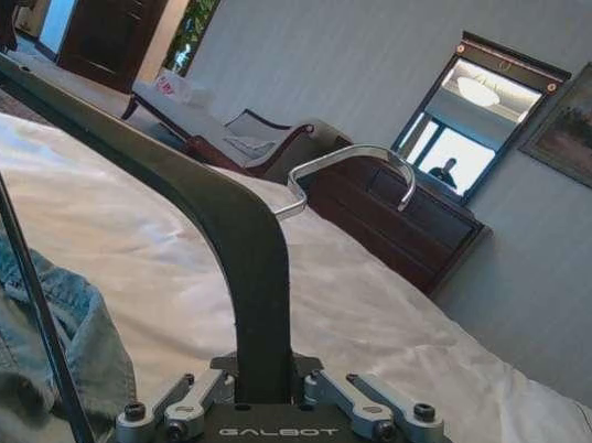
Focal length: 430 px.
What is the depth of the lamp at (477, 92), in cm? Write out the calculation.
Physical size ≈ 31.7 cm
Endpoints: (456, 82), (498, 103)
Size in the image = √((498 − 456)² + (103 − 82)²) = 47 px
Depth = focal length × physical size ÷ size in the image = 430 × 31.7 ÷ 47 = 290.0 cm
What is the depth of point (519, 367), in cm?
292.3
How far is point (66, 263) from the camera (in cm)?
58.7
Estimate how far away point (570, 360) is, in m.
2.773
